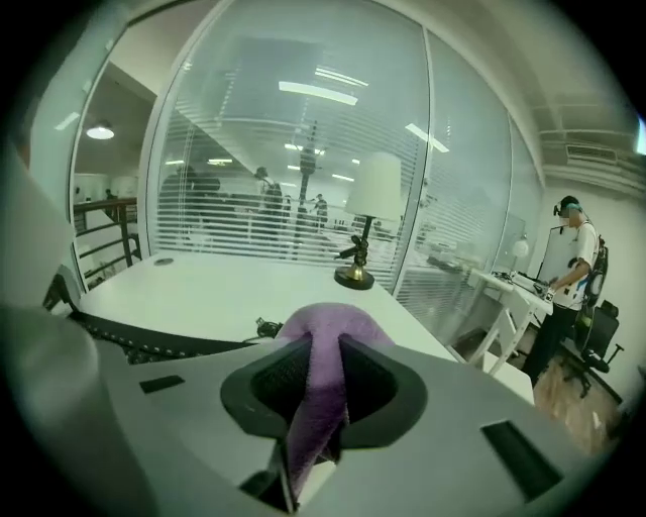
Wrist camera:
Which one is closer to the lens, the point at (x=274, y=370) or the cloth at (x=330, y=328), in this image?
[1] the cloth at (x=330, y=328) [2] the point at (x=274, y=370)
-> 2
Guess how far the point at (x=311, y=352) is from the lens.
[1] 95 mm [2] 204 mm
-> 1
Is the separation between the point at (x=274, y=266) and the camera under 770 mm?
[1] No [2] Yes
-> 2
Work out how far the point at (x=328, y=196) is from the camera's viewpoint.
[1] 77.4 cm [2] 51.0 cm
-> 2
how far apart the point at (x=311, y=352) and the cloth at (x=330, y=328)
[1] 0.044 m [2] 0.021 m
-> 2
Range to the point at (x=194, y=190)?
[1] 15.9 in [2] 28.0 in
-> 1
